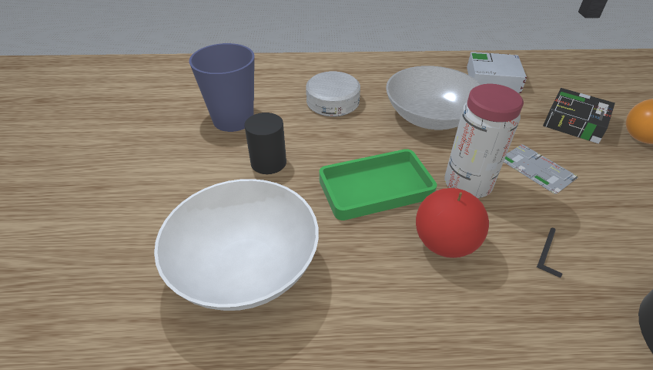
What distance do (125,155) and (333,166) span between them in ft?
0.96

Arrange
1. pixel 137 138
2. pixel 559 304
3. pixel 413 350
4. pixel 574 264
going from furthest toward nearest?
1. pixel 137 138
2. pixel 574 264
3. pixel 559 304
4. pixel 413 350

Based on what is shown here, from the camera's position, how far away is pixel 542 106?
669mm

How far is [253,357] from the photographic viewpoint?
0.38 meters

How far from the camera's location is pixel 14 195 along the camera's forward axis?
0.53 m

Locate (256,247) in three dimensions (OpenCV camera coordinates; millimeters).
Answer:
(-77, 69, 462)

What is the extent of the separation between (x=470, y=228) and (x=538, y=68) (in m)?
0.49

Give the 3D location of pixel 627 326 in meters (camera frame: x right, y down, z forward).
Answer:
(0.288, 0.135, 0.401)

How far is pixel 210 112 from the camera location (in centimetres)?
60.4

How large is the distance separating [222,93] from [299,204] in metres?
0.21

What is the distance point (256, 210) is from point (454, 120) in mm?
295

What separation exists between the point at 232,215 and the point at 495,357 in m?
0.30

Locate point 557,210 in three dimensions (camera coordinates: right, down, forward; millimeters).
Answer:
(280, 31, 508)

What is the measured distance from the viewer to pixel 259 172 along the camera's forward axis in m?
0.55

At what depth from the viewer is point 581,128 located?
1.975ft

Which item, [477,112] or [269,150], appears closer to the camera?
[477,112]

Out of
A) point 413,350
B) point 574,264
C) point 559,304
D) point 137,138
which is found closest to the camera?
point 413,350

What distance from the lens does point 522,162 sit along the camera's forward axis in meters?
0.57

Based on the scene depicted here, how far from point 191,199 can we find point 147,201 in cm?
10.2

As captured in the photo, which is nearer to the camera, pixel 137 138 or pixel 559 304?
pixel 559 304

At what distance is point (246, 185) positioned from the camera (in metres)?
0.47

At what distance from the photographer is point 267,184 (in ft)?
1.54

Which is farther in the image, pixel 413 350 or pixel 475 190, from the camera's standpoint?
pixel 475 190
